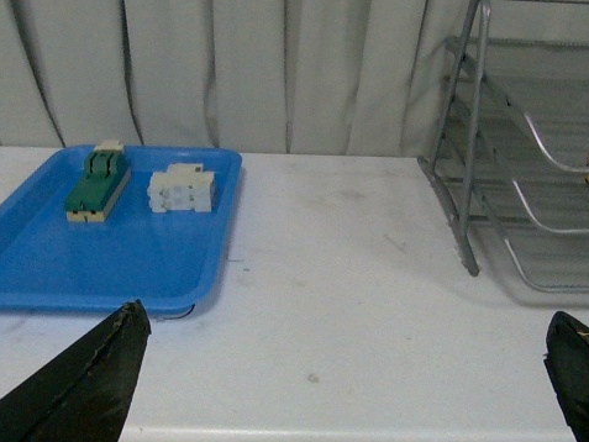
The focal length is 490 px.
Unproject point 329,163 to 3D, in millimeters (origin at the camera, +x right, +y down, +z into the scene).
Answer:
(53, -88, 753)

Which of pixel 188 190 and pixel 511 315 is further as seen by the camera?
pixel 188 190

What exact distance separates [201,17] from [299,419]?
1.597ft

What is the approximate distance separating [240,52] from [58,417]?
24.50 inches

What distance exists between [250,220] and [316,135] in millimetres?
192

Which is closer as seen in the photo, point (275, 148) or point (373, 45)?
point (373, 45)

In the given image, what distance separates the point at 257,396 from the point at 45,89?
54.4cm

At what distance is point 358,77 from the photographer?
2.203ft

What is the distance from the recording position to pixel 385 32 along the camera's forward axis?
2.044 ft

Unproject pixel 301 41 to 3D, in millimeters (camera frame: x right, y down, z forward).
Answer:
(10, -233, 630)

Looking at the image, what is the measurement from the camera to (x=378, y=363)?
0.421 metres

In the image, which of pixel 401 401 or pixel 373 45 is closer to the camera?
pixel 401 401

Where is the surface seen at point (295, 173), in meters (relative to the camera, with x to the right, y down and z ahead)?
(0.002, -0.070, 0.721)

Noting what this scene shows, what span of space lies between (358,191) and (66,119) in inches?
16.99

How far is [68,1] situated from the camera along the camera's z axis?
23.74 inches

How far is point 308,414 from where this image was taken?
37.7cm

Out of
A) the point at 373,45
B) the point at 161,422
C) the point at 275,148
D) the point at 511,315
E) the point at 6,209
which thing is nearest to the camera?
the point at 161,422

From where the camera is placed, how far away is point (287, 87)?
2.257 feet

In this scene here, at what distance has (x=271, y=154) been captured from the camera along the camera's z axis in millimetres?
752

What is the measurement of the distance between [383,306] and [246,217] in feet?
0.709

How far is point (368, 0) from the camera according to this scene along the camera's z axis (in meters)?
0.609

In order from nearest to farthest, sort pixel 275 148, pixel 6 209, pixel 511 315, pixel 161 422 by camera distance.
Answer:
pixel 161 422
pixel 511 315
pixel 6 209
pixel 275 148

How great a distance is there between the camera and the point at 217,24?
0.620 m
